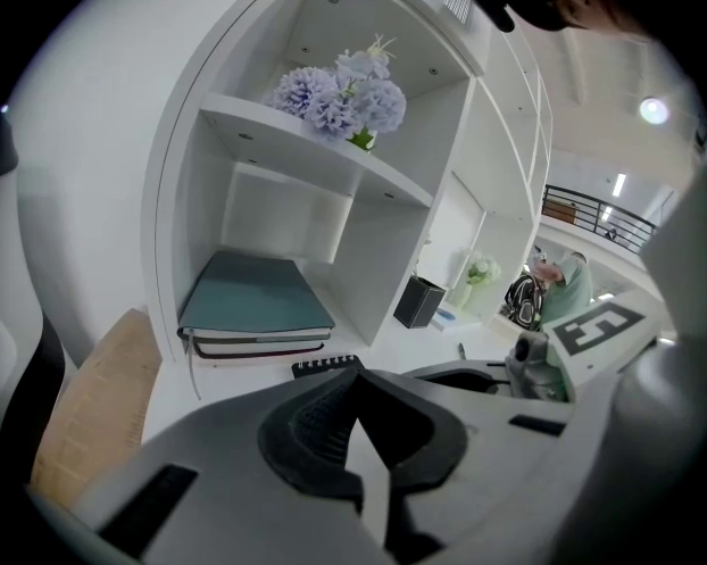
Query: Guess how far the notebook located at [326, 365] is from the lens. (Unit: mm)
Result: 212 mm
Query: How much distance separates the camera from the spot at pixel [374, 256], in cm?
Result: 29.2 cm
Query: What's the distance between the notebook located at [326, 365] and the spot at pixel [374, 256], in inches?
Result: 7.4 in
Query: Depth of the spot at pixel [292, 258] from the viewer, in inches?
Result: 15.3 in
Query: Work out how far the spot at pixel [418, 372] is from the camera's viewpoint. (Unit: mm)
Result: 138 mm
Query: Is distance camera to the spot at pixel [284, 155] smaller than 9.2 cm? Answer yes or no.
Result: no
